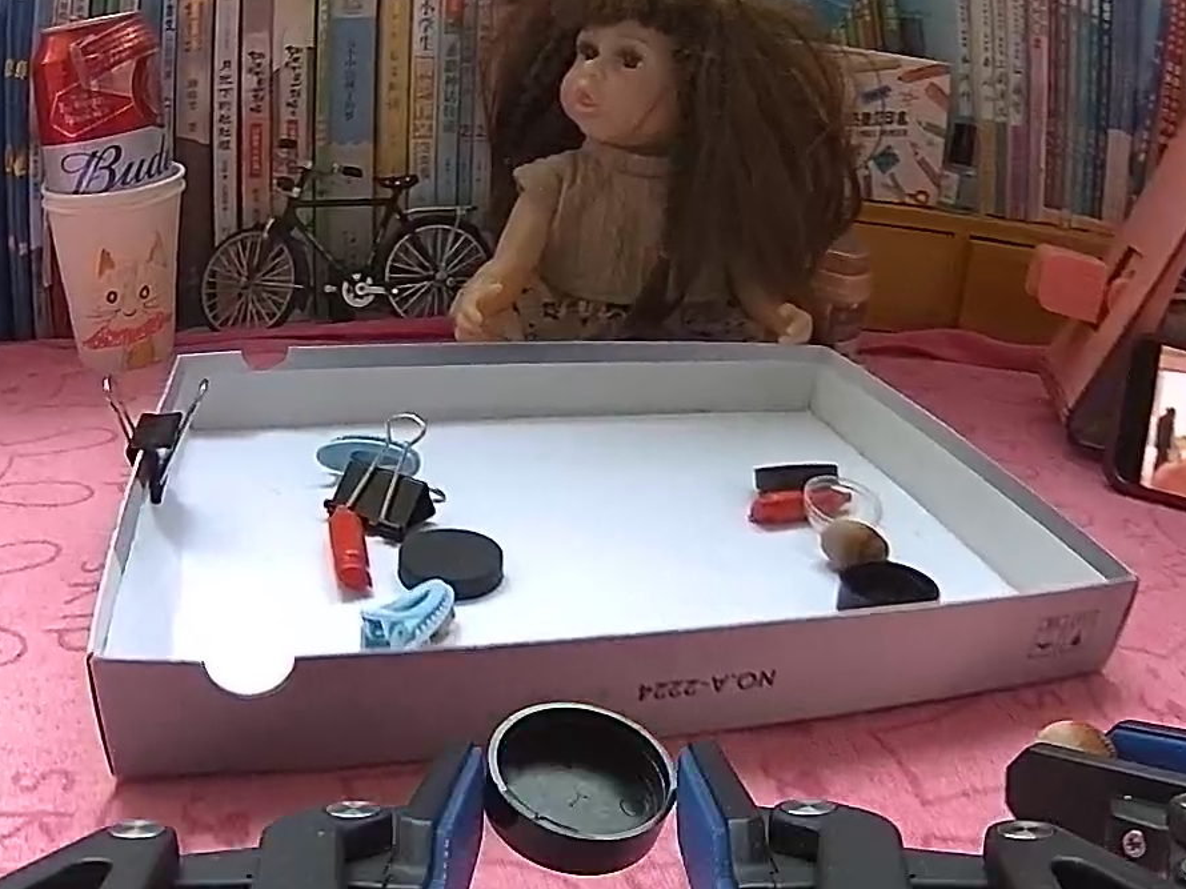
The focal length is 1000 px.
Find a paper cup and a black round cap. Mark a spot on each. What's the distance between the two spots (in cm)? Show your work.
Paper cup: pixel (115, 241), depth ≈ 43.8 cm
Black round cap: pixel (463, 560), depth ≈ 30.8 cm
Difference in the image plane ≈ 24.6 cm
Depth difference = 43.8 - 30.8 = 13.0 cm
Straight-line distance = sqrt(difference in the image plane^2 + depth difference^2) = sqrt(24.6^2 + 13.0^2) = 27.8 cm
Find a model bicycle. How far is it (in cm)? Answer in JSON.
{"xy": [271, 272], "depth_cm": 53.3}
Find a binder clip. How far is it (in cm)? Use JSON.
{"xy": [152, 440], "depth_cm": 30.6}
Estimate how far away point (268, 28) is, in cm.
50.0
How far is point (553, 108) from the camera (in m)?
0.487
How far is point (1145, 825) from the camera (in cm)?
14.5
